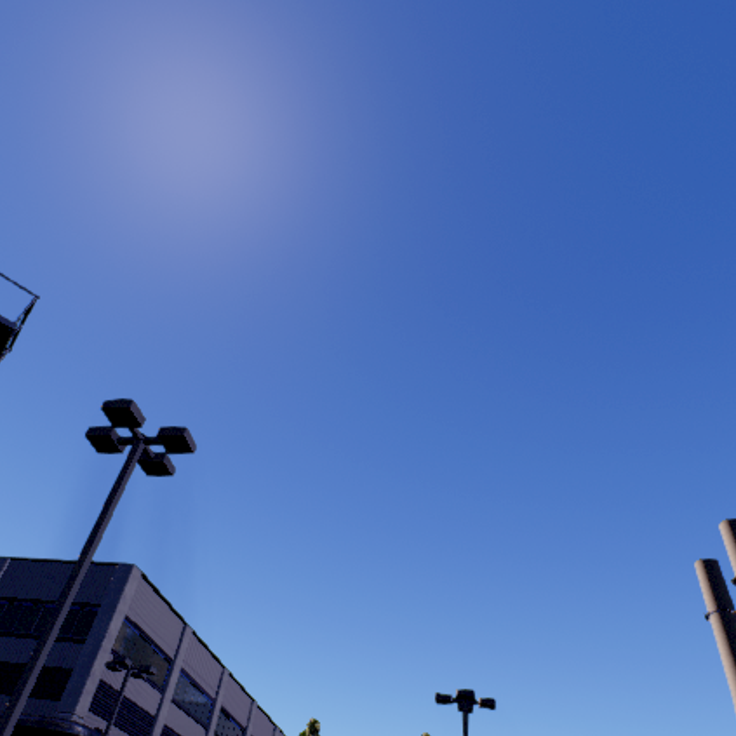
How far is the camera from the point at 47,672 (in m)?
24.5

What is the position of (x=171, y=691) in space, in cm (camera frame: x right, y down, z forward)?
(-1206, 1976, 3106)

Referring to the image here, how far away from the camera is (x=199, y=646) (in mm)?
35364

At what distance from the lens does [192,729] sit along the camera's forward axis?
3370 centimetres

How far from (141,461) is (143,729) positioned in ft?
82.4

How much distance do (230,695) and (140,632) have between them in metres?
15.7

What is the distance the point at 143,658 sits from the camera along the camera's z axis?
29.0 m

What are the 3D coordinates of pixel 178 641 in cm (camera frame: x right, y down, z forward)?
(-1210, 1735, 3267)

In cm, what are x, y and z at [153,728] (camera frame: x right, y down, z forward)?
(-1238, 2075, 2903)

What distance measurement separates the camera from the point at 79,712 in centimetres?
2308

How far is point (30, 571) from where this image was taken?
94.5 feet

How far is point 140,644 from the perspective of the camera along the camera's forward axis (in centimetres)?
2877

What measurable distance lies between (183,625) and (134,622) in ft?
19.5

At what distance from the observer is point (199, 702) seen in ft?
115

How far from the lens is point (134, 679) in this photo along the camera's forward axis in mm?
27835
